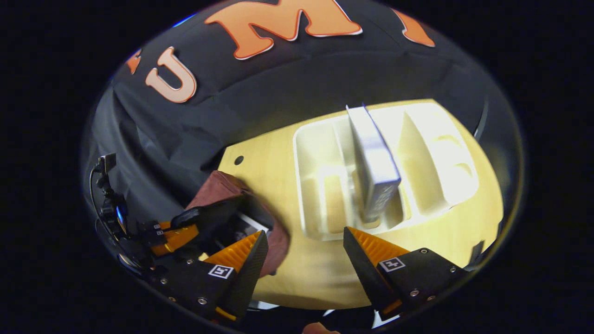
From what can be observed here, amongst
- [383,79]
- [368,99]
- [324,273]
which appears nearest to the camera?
[324,273]

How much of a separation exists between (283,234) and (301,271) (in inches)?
4.89

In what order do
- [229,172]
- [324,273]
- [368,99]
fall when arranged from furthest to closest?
[229,172] > [368,99] > [324,273]

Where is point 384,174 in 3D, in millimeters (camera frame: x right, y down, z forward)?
(81, 4, 124)

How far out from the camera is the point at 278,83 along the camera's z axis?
0.391 meters

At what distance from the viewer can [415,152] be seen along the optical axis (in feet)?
0.782

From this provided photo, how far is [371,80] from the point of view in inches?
14.25

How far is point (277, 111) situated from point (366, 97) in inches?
13.65

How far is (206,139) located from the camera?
25.52 inches

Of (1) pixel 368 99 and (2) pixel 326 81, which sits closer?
(2) pixel 326 81

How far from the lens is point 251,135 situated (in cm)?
65.0

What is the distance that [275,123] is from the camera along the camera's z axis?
0.589m

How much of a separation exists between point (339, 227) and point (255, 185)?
329 mm

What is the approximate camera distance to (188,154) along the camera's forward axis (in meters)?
0.598

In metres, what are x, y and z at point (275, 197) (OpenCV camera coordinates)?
(-0.071, 0.093, 0.451)

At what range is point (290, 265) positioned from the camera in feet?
1.024

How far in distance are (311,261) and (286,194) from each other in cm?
23.3

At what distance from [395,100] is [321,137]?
0.455 meters

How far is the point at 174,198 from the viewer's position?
55.3 centimetres

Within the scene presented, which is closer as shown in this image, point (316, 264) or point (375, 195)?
point (375, 195)

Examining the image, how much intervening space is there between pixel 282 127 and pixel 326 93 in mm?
263

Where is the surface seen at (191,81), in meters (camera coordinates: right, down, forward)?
(-0.369, -0.349, 0.318)
